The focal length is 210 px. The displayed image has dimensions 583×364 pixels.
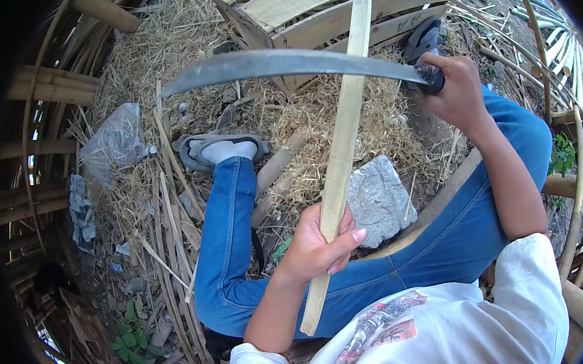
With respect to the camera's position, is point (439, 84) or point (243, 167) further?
point (243, 167)

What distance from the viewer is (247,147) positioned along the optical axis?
56.1 cm

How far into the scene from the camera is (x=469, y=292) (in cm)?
23.6

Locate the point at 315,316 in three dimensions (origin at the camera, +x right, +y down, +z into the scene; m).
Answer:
(0.033, 0.197, 0.256)

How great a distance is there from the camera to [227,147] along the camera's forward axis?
21.68 inches

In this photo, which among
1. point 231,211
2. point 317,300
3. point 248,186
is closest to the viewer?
point 317,300

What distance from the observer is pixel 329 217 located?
23.8 cm

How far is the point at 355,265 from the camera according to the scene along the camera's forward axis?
40.9 cm

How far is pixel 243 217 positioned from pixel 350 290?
0.293 metres

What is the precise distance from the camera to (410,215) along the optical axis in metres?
0.461

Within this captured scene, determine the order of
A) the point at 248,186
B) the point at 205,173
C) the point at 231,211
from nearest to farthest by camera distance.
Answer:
the point at 231,211, the point at 248,186, the point at 205,173

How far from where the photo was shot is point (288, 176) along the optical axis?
0.561 m

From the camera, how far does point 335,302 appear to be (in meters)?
0.344

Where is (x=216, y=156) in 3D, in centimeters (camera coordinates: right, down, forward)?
(-20.8, -7.3, 54.3)

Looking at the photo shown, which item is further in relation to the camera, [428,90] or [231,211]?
[231,211]

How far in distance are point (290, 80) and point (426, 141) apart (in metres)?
0.449

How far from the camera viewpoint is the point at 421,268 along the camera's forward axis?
302 mm

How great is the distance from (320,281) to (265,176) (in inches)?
14.13

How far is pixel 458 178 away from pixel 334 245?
22.29 inches

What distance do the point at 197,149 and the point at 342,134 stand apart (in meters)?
0.476

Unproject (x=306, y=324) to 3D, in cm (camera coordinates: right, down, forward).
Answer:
(2.0, 22.3, 26.7)

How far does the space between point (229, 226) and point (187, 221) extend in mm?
251

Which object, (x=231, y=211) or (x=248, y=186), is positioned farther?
(x=248, y=186)
